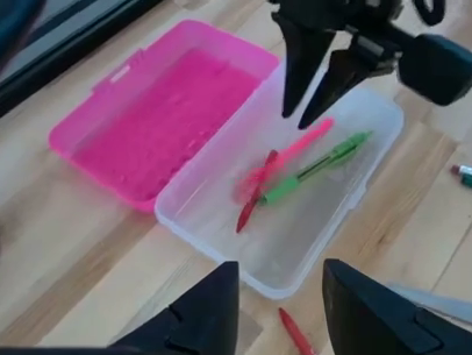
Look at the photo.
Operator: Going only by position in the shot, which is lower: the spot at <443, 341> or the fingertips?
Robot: the spot at <443, 341>
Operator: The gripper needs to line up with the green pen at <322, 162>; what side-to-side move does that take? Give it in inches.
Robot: right: 2.3
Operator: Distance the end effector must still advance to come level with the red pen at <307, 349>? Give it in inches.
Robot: 5.1
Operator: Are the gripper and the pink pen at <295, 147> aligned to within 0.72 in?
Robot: no
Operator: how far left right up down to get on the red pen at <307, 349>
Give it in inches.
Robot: right: 1.3, then down: 5.3
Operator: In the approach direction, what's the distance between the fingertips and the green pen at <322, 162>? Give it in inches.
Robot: 9.8
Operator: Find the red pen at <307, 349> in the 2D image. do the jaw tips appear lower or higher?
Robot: higher
